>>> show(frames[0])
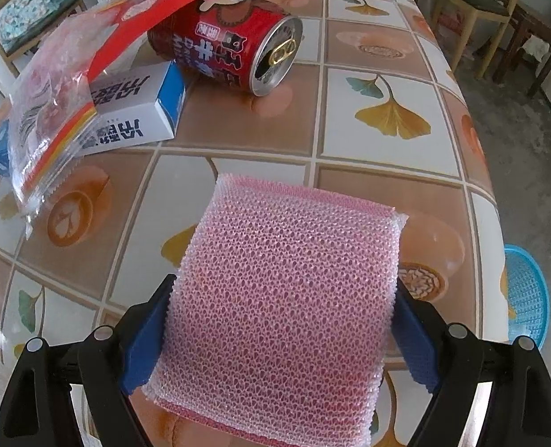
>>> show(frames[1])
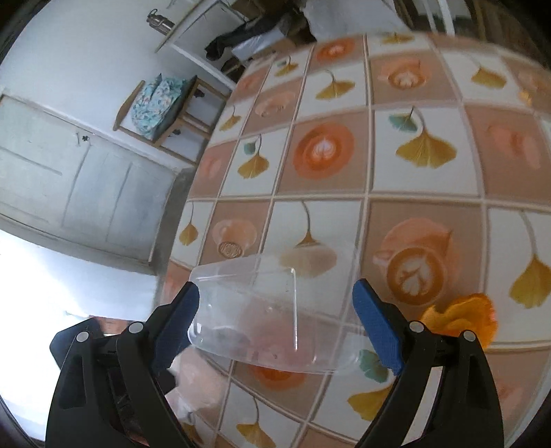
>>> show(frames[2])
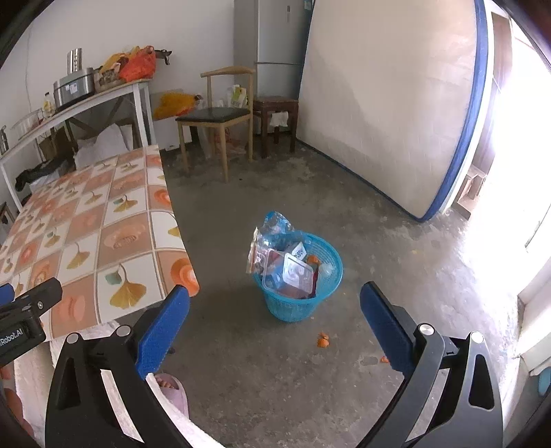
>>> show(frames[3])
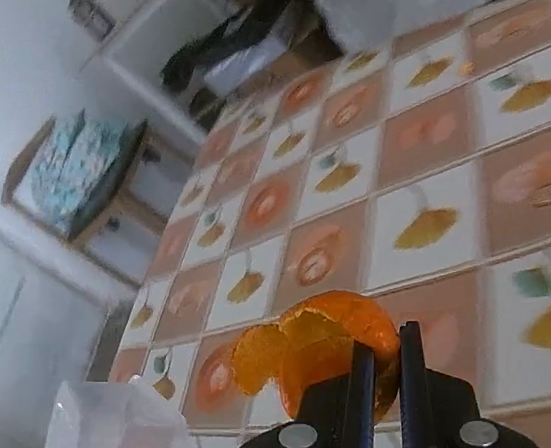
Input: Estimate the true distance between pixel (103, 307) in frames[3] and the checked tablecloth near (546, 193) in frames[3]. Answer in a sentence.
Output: Measured in 3D, the distance from pixel (103, 307) in frames[3] to the checked tablecloth near (546, 193) in frames[3] is 81.2 inches.
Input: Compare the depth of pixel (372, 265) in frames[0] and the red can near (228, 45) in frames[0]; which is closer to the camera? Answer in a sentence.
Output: When pixel (372, 265) in frames[0] and the red can near (228, 45) in frames[0] are compared by distance to the camera, the closer is pixel (372, 265) in frames[0].
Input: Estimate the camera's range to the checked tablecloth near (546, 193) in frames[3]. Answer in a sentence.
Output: Measured from the camera, the checked tablecloth near (546, 193) in frames[3] is 10.9 inches away.
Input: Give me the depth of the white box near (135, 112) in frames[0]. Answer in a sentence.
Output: The distance between the camera and the white box near (135, 112) in frames[0] comes out to 5.4 inches.
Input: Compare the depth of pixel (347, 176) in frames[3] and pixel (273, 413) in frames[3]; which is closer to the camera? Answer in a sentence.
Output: Between pixel (347, 176) in frames[3] and pixel (273, 413) in frames[3], the one closer to the camera is pixel (273, 413) in frames[3].
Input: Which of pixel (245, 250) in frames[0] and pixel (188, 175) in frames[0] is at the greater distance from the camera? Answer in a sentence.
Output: Of pixel (245, 250) in frames[0] and pixel (188, 175) in frames[0], the one sitting further away is pixel (188, 175) in frames[0].
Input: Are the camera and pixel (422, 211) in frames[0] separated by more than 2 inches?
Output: yes
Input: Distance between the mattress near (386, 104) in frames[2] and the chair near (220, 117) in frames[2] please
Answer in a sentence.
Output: The actual distance between the mattress near (386, 104) in frames[2] and the chair near (220, 117) in frames[2] is close to 40.0 inches.
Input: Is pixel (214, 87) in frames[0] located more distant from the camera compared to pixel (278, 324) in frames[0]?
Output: yes
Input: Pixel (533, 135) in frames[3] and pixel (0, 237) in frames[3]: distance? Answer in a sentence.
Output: The 3D distance between pixel (533, 135) in frames[3] and pixel (0, 237) in frames[3] comes to 80.0 inches.
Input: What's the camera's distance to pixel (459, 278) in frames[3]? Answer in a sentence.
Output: The range from the camera to pixel (459, 278) in frames[3] is 11.5 inches.
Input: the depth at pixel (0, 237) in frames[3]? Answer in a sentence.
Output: Pixel (0, 237) in frames[3] appears at a camera distance of 71.4 inches.
